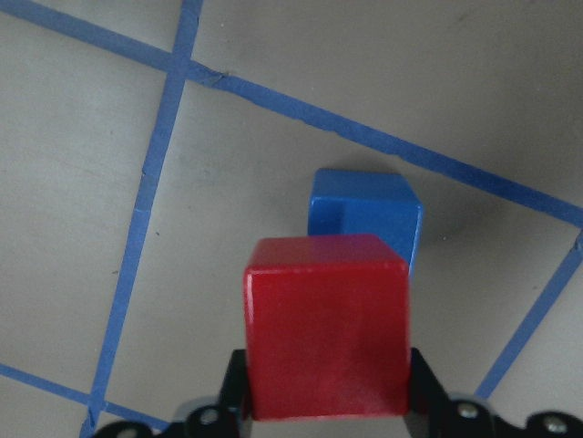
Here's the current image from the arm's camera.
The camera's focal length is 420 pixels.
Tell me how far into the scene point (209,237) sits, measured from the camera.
Around 25.0 cm
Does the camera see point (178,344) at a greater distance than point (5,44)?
Yep
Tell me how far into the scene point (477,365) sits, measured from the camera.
Around 26.5 cm
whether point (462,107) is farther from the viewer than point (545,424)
Yep
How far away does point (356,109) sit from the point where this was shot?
Around 21.8 cm
